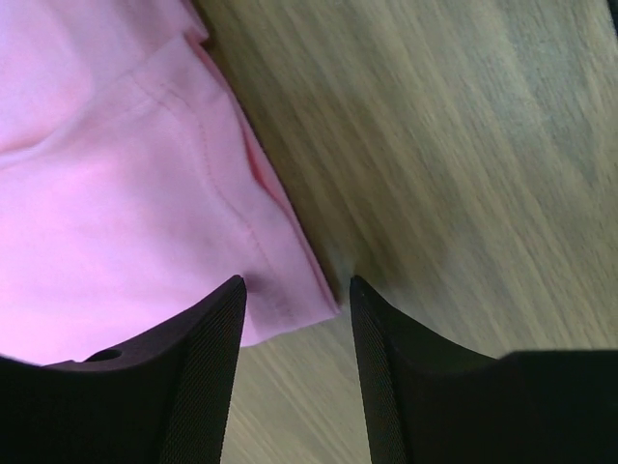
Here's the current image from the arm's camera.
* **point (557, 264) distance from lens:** 133 mm
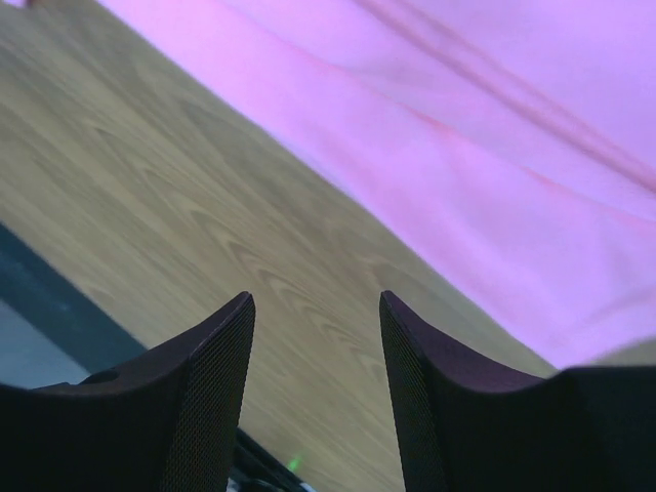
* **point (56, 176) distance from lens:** 326 mm
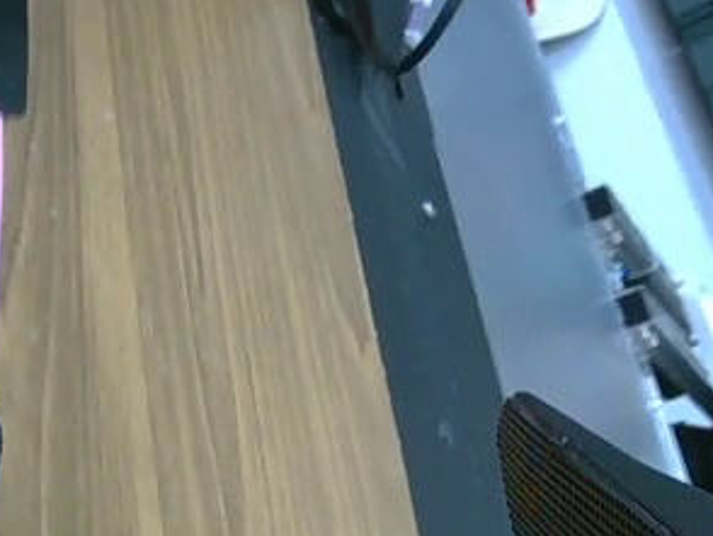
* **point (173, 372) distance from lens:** 235 mm
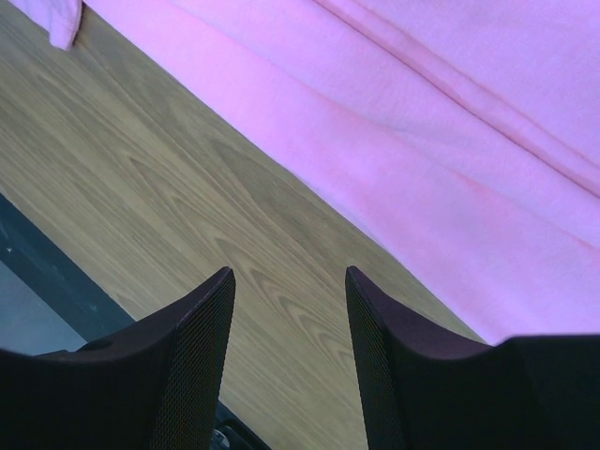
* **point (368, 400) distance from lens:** 99 mm
